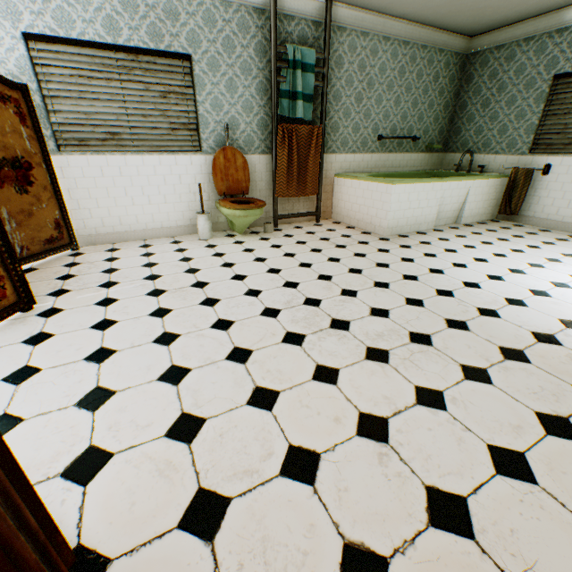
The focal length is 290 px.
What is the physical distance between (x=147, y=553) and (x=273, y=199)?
4.54 metres

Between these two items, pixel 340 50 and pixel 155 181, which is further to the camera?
pixel 340 50

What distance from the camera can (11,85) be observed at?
2953 millimetres

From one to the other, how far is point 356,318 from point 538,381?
1.16 meters

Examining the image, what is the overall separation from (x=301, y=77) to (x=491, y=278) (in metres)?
3.78

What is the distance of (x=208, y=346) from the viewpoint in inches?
78.3

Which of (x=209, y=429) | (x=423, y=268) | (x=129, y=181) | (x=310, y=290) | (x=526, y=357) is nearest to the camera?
(x=209, y=429)

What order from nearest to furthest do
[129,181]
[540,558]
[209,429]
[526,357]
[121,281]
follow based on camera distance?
[540,558] → [209,429] → [526,357] → [121,281] → [129,181]

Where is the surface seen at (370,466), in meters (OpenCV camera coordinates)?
(0.36, 0.78, 1.23)

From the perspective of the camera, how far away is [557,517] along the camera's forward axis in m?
1.06

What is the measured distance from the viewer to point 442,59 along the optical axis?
550cm

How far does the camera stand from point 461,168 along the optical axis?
244 inches

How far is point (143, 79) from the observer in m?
3.65

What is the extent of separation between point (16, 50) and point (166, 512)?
4.61 m

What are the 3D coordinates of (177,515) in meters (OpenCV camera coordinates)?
(-0.41, 0.86, 1.07)

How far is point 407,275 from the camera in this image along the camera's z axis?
3.13 metres

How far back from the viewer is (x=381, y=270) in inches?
129

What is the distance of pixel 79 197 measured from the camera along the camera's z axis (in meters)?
3.78

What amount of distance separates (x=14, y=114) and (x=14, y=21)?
0.94 metres

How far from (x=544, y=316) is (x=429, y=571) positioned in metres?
2.30

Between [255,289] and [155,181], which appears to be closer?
[255,289]

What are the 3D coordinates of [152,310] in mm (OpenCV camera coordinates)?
(-1134, 209, 2428)

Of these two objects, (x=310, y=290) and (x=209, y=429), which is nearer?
(x=209, y=429)
